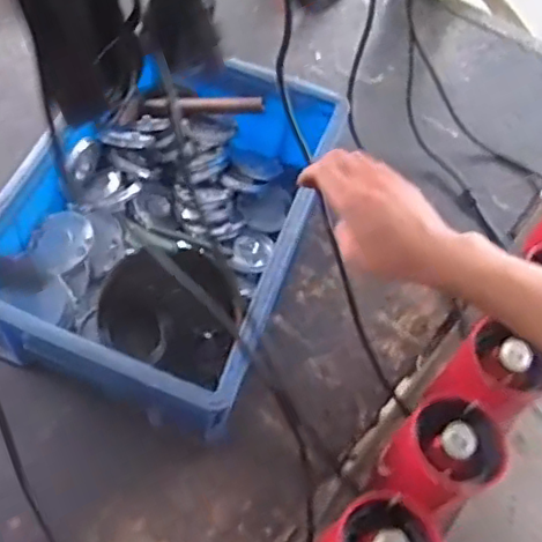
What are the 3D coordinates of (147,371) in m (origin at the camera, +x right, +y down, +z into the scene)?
(-0.110, 0.088, 0.609)

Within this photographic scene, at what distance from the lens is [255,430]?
74.3 centimetres

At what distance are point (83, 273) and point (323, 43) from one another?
1.920 feet

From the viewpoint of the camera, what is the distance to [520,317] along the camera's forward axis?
53.7 centimetres

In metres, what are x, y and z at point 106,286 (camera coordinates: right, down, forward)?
(-0.171, 0.016, 0.704)

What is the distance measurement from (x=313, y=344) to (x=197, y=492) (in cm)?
21.6

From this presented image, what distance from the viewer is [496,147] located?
0.979 m

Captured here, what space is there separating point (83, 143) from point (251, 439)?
0.372 m

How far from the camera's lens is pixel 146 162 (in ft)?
2.691

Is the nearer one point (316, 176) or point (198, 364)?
point (316, 176)

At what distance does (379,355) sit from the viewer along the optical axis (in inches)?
32.72

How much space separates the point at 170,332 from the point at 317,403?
0.604 feet

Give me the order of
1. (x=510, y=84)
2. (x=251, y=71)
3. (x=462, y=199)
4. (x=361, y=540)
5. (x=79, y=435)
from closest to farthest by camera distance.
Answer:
(x=361, y=540) < (x=79, y=435) < (x=251, y=71) < (x=462, y=199) < (x=510, y=84)

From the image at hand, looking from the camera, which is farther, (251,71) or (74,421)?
(251,71)

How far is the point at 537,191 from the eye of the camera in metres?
0.966

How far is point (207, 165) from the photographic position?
830 millimetres

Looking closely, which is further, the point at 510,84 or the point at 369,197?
the point at 510,84

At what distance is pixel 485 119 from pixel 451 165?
0.108 m

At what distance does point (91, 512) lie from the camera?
2.256 ft

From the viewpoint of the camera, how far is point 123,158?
2.651ft

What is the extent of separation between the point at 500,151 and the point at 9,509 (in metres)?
0.761

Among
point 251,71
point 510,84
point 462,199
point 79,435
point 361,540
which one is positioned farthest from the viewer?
point 510,84

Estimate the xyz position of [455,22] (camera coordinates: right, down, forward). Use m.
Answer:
(0.301, -0.406, 1.116)
